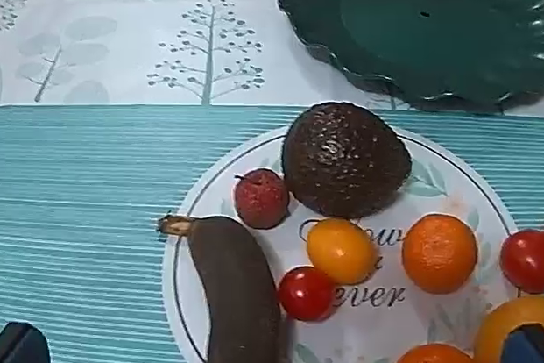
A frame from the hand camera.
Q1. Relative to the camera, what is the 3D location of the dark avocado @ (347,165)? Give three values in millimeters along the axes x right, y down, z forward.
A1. (40, -5, 271)

